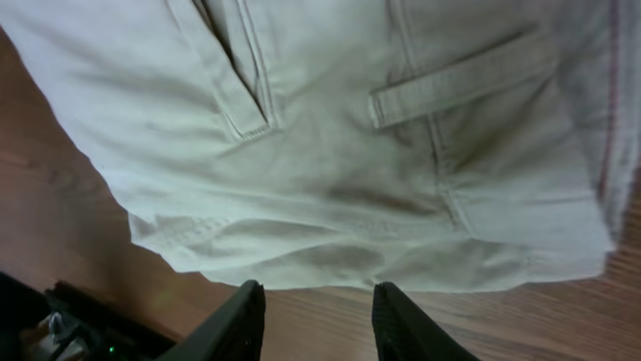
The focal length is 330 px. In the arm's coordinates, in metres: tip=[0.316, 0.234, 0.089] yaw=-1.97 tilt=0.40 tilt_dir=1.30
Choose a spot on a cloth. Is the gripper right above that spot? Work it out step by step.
Cloth: pixel (348, 144)
Where the gripper would land: (387, 170)
Gap right in the image ≈ -0.021 m
Gap up in the image ≈ 0.012 m
Image right, in the arm's axes = (cos(yaw), sin(yaw)) = (cos(-1.97), sin(-1.97)) = (-0.389, -0.921)
Image up, in the arm's axes = (-sin(yaw), cos(yaw)) = (0.921, -0.389)
Move = gap right × image right + gap up × image up = -0.021 × (-0.389, -0.921) + 0.012 × (0.921, -0.389) = (0.019, 0.015) m
New position = tip + move = (0.316, 0.234) + (0.019, 0.015) = (0.335, 0.249) m
Distance to move = √(0.019² + 0.015²) = 0.024 m
Lined up (within 0.02 m)? 0.024 ≥ 0.02, so no
